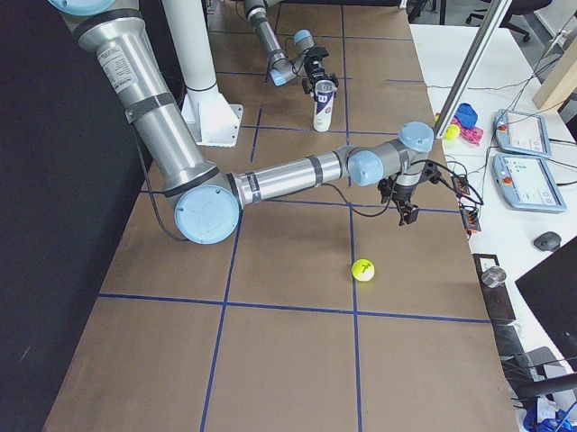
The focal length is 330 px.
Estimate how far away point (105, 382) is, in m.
0.898
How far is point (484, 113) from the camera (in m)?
1.701
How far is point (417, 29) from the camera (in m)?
2.182
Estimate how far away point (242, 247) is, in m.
1.137
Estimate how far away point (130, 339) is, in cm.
96.3
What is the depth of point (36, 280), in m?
0.887
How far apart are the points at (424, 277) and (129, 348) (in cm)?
91.7
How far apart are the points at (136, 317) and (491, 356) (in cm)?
103.5
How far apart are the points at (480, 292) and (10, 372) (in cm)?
132.7
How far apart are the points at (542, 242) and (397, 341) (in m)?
0.742
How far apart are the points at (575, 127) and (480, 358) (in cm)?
168.4
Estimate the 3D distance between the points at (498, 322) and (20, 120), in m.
1.441
